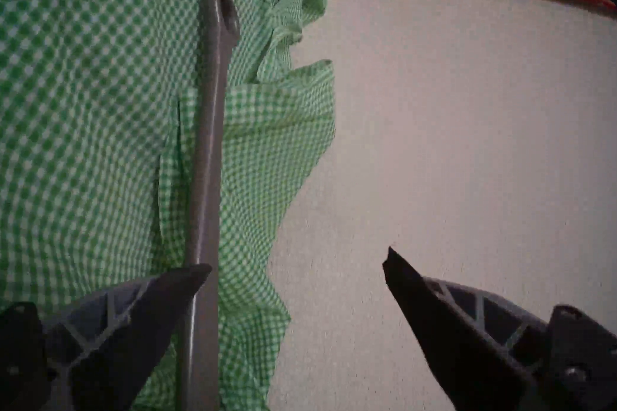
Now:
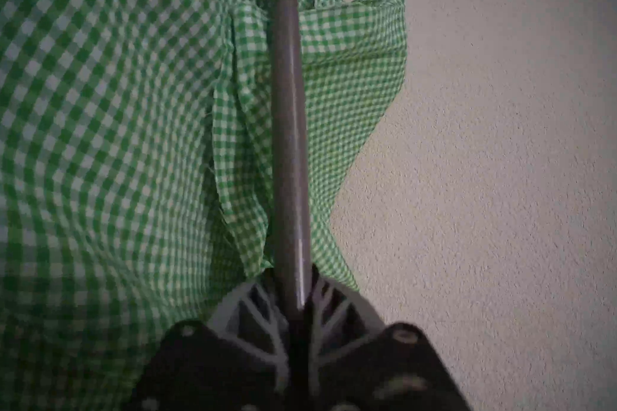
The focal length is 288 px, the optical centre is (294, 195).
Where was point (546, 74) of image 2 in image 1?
[476, 126]
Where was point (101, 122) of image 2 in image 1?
[61, 188]
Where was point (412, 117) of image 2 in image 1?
[351, 163]
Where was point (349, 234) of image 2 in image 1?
[290, 267]
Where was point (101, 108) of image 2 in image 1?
[59, 178]
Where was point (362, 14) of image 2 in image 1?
[291, 88]
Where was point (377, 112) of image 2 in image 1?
[311, 162]
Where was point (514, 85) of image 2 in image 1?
[444, 137]
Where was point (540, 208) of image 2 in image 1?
[461, 248]
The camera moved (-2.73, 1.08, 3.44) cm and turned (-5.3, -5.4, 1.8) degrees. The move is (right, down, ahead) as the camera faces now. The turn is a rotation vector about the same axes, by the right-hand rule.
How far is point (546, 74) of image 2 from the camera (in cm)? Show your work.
In image 1: (476, 126)
Lens distortion: too large to triangulate
Estimated depth ≈ 27.0 cm
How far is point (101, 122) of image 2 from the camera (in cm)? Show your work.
In image 1: (61, 188)
Lens distortion: too large to triangulate
Estimated depth ≈ 7.3 cm
